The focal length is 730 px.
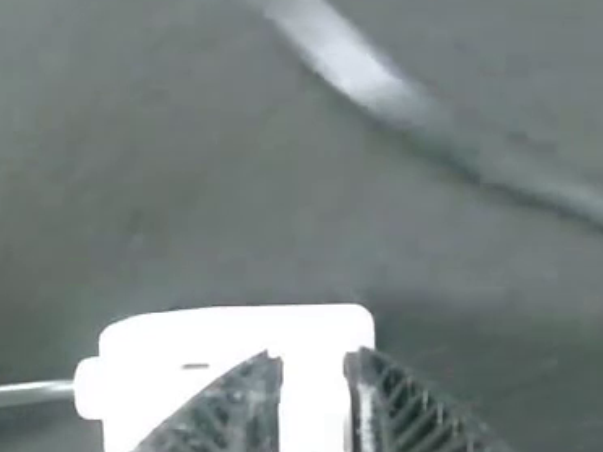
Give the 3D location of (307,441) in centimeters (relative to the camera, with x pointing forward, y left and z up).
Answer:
(12.2, -0.1, -3.6)

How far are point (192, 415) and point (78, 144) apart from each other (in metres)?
0.069

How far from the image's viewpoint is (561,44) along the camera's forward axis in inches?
5.73

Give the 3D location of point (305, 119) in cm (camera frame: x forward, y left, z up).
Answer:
(15.1, -0.1, 2.2)

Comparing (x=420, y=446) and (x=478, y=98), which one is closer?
(x=420, y=446)

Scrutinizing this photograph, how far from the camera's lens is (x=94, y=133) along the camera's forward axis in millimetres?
155

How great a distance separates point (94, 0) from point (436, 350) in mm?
98

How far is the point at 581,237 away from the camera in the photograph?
145 mm

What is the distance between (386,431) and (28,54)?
105 millimetres

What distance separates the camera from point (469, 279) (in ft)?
0.482

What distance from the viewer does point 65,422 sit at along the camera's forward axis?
0.155 meters

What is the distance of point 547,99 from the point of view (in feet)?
0.478

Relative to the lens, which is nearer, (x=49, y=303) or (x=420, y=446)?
(x=420, y=446)

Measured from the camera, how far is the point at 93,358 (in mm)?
152

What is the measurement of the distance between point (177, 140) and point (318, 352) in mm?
52

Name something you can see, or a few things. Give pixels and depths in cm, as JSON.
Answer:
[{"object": "white plug", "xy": [182, 360], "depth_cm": 14.0}]

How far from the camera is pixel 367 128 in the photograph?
0.149 m

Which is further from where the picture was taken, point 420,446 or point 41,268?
point 41,268
